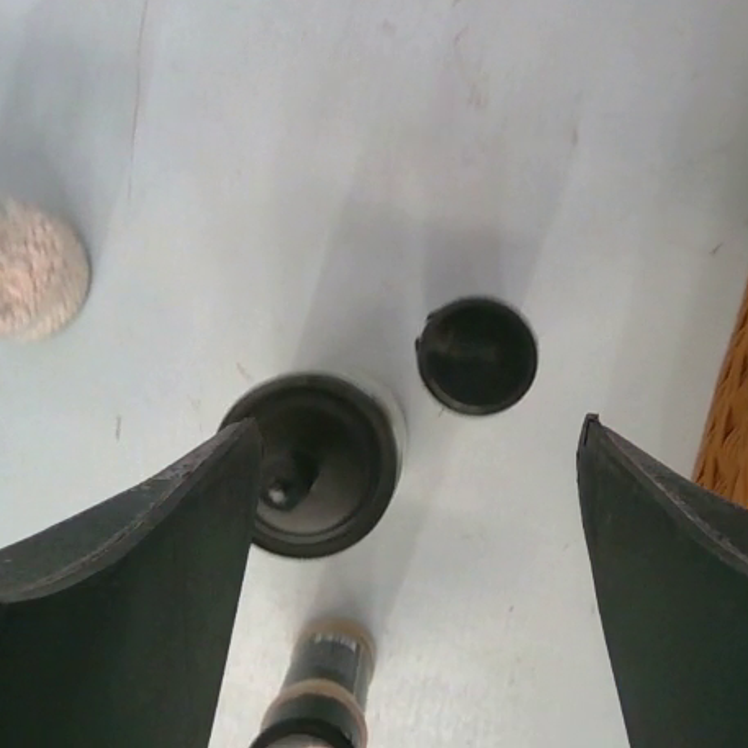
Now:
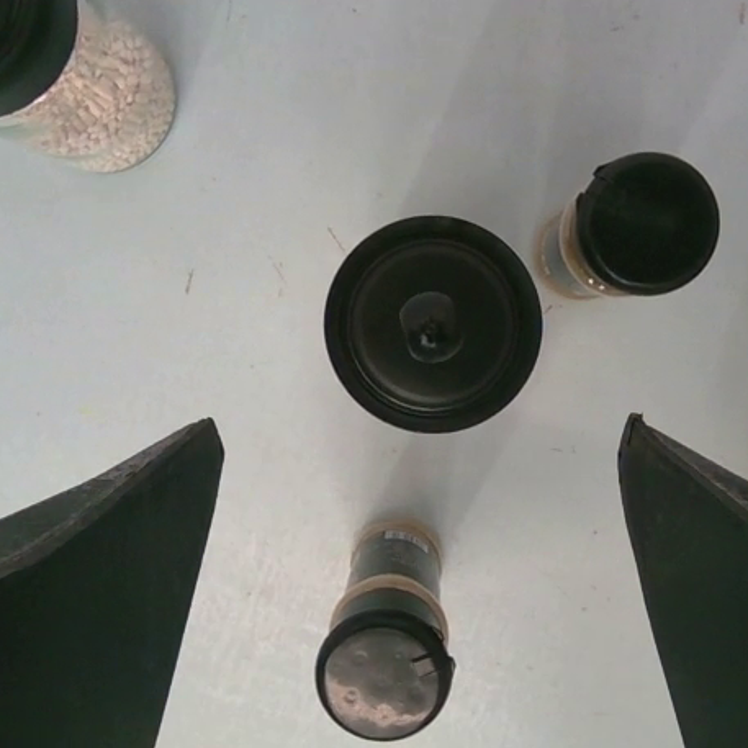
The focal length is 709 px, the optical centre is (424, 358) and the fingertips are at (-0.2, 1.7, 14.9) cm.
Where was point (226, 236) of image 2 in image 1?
[147, 382]
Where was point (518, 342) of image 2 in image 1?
[374, 472]
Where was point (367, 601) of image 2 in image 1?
[291, 708]
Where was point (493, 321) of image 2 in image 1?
[353, 455]
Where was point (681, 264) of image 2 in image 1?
[508, 387]
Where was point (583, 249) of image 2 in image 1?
[426, 382]
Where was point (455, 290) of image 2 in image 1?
[311, 439]
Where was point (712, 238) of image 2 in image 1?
[532, 364]
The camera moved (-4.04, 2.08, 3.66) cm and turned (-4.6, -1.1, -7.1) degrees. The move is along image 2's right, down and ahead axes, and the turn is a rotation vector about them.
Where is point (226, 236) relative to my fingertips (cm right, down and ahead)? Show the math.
Same point in image 1: (147, 382)
Lens distortion: small
Without the rotation = (147, 382) rotated by (4.6, 1.1, 7.1) degrees = (165, 292)
Shift in x = 165 - 226 = -61 px
Pixels from centre = 165 - 424 = -259 px
Depth = (focal length * move right - pixels from centre * move ahead) / shift = (709 * (-4.04) - (-259) * 3.66) / (-61) = (-2864.36 - (-947.94)) / (-61) = -1916.42 / (-61) = 31.4 cm
Right of the camera = (x - centre x) * depth / focal length = (226 - 424) * 31.4 / 709 = -8.8 cm
Down from the camera = (y - centre y) * depth / focal length = (236 - 358) * 31.4 / 709 = -5.4 cm
Offset = (right, down, depth) - fingertips = (-8.8, -5.4, 31.4) - (-0.2, 1.7, 14.9) = (-8.6, -7.1, 16.5) cm
Between the fingers? no
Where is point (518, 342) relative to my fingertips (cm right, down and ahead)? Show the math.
Same point in image 1: (374, 472)
Lens distortion: small
Without the rotation = (374, 472) rotated by (4.6, 1.1, 7.1) degrees = (378, 408)
Shift in x = 378 - 518 = -140 px
Pixels from centre = 378 - 424 = -46 px
Depth = (focal length * move right - pixels from centre * move ahead) / shift = (709 * (-4.04) - (-46) * 3.66) / (-140) = (-2864.36 - (-168.36)) / (-140) = -2696 / (-140) = 19.3 cm
Right of the camera = (x - centre x) * depth / focal length = (518 - 424) * 19.3 / 709 = 2.6 cm
Down from the camera = (y - centre y) * depth / focal length = (342 - 358) * 19.3 / 709 = -0.4 cm
Offset = (right, down, depth) - fingertips = (2.6, -0.4, 19.3) - (-0.2, 1.7, 14.9) = (2.8, -2.1, 4.4) cm
Between the fingers? no
